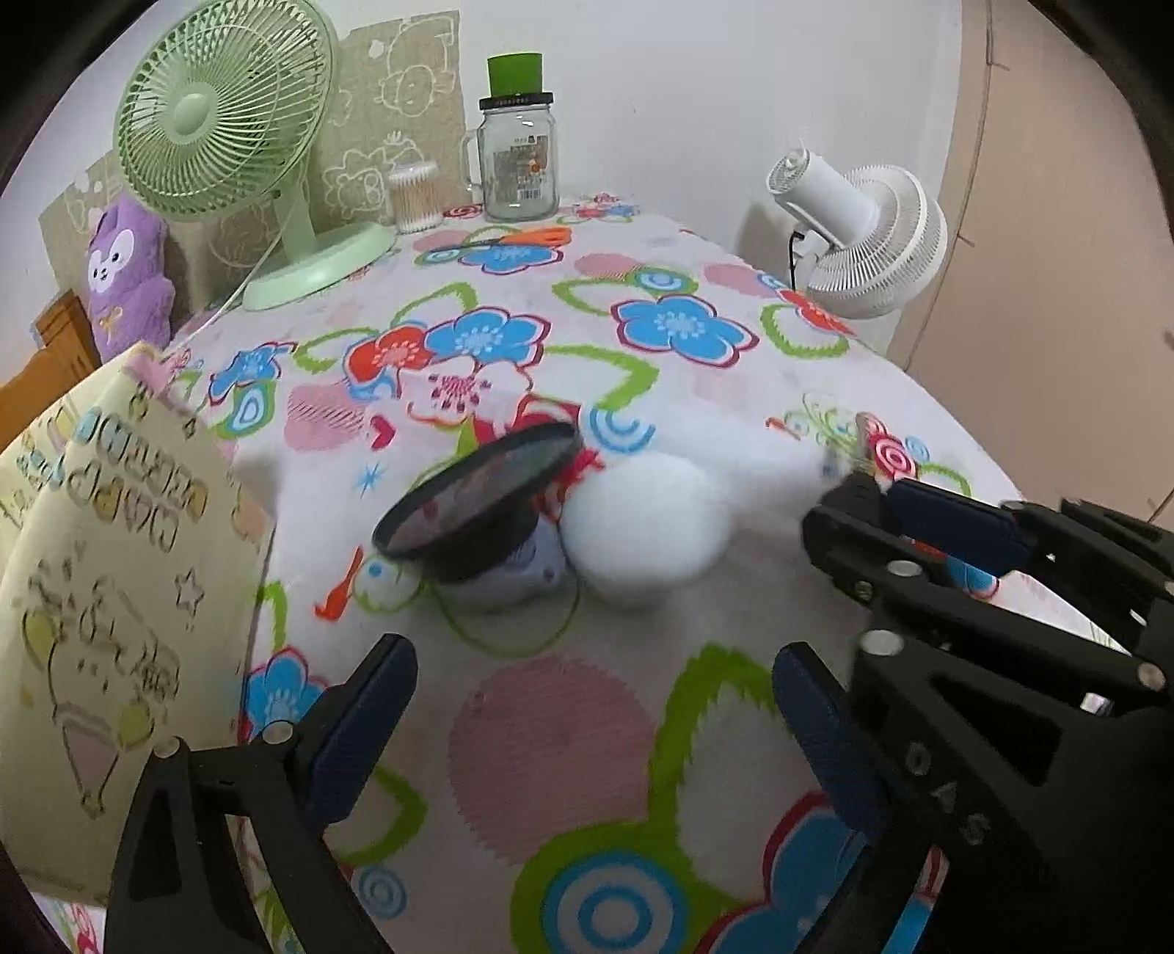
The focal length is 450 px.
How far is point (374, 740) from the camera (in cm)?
8.0
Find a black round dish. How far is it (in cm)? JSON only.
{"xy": [470, 514], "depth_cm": 12.2}
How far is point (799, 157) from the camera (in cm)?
42.3
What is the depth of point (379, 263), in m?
0.330
